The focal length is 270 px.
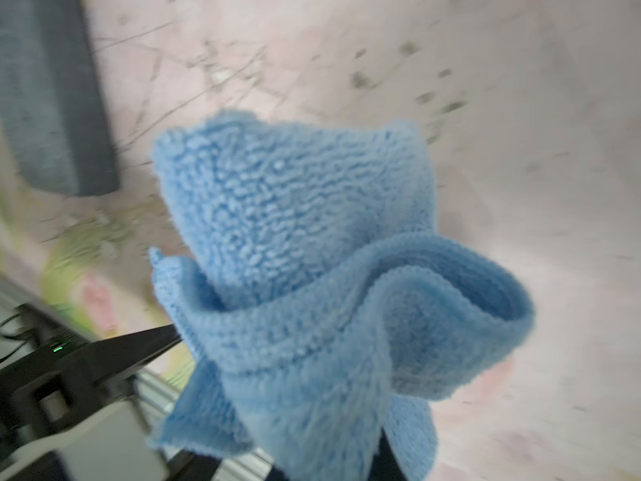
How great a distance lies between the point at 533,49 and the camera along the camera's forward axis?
4.04 inches

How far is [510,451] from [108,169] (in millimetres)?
333

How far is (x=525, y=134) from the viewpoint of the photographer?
112mm

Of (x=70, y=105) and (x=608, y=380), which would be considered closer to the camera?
(x=608, y=380)

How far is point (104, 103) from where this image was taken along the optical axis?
0.649ft

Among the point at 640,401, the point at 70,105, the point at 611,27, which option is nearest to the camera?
the point at 611,27

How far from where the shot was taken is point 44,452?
90mm

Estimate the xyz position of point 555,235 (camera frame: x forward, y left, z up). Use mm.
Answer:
(120, -108, 2)

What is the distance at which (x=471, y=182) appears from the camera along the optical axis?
126 mm

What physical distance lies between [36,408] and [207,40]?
0.664 feet

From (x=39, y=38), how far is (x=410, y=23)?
212 mm

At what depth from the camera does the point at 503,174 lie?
12.0 cm

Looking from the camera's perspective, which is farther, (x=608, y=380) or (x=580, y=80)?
(x=608, y=380)

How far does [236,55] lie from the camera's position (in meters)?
0.149

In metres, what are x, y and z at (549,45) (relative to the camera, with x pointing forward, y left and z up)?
(0.101, -0.089, 0.071)

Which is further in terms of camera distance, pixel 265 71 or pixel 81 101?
pixel 81 101

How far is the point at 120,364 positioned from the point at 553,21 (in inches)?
10.35

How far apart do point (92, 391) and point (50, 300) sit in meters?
0.254

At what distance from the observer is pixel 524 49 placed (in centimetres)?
10.4

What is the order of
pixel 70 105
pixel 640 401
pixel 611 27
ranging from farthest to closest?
pixel 70 105, pixel 640 401, pixel 611 27

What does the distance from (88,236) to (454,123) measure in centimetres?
31.1

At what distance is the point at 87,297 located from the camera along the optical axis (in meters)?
0.293

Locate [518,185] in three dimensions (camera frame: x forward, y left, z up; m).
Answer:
(0.119, -0.090, 0.023)
